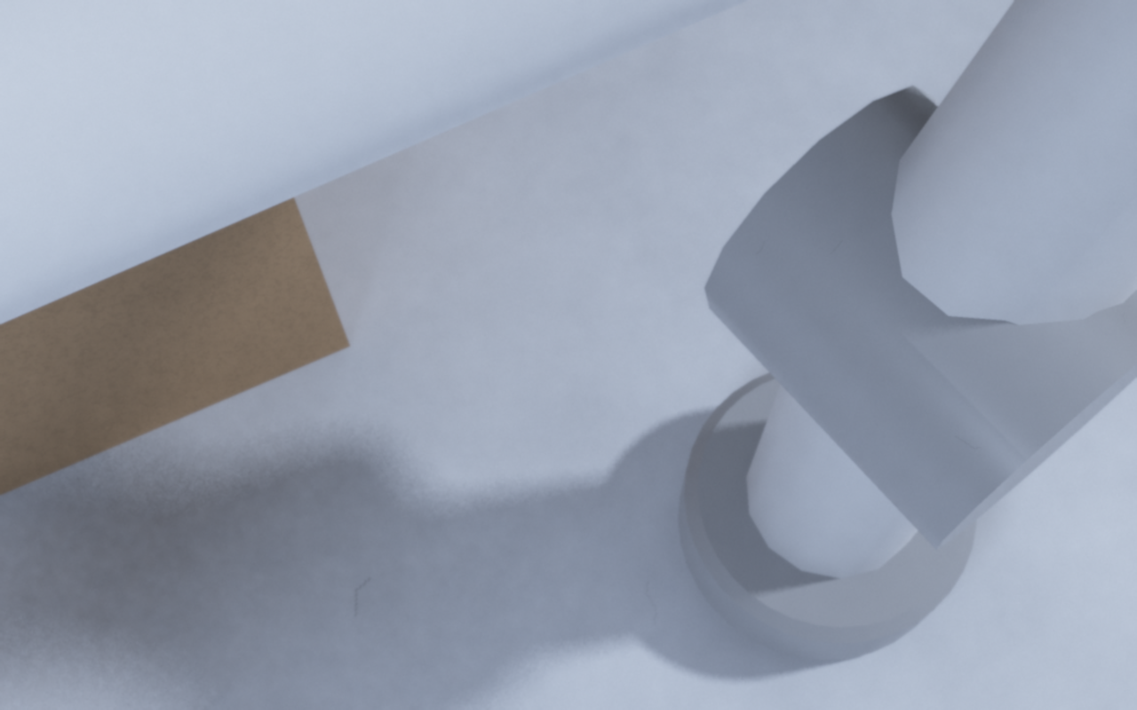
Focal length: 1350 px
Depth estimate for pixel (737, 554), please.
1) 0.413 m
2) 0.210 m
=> 1
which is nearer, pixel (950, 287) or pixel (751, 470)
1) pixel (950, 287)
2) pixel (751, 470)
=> 1
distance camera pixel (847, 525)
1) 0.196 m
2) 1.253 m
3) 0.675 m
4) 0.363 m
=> 4
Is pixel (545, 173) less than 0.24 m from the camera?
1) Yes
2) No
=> 2
